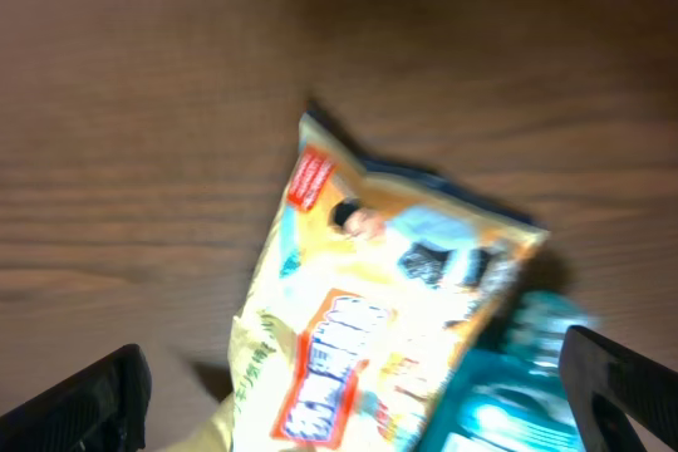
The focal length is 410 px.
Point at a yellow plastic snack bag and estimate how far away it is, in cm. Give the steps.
Location: (392, 259)
Edge pixels: (254, 274), (451, 372)
Apparent size = √((451 − 254)² + (372 − 274)²) = 220 px
Actual size ≈ 10.7 cm
Distance = focal length × actual size ÷ apparent size = 410 × 10.7 ÷ 220 = 19.9 cm
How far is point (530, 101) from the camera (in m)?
0.21
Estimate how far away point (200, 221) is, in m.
0.23
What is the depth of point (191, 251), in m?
0.23
